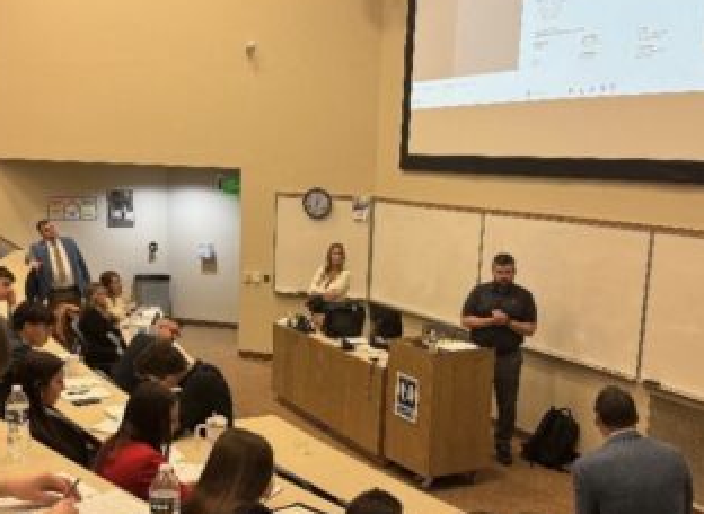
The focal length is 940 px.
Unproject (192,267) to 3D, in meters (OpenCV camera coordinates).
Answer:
(-2.02, 0.13, 11.85)

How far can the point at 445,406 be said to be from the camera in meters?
6.00

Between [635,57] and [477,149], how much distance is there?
5.83 ft

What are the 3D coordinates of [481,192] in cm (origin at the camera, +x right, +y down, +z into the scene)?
(103, -51, 768)

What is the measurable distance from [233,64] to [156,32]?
974mm

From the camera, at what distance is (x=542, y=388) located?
7.17m

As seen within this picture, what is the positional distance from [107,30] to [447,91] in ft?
14.0

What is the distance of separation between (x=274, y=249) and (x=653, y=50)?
4800mm

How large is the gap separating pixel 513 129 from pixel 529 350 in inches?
65.6

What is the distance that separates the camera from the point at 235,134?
9.84m

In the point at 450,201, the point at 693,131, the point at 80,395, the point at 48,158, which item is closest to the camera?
the point at 80,395

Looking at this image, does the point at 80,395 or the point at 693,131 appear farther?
the point at 693,131

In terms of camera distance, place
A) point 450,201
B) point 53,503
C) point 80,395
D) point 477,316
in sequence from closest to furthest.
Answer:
point 53,503
point 80,395
point 477,316
point 450,201

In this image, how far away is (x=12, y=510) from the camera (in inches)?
103

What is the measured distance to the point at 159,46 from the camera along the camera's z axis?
10.0m

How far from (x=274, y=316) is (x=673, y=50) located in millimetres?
5261

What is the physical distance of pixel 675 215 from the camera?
234 inches

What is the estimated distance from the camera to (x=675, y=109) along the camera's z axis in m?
5.83

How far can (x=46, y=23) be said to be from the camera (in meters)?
10.4

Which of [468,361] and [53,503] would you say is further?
[468,361]

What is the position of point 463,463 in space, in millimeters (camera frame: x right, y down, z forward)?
(723, 1343, 6104)

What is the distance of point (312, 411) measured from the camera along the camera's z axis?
751 cm

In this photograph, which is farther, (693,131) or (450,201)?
(450,201)
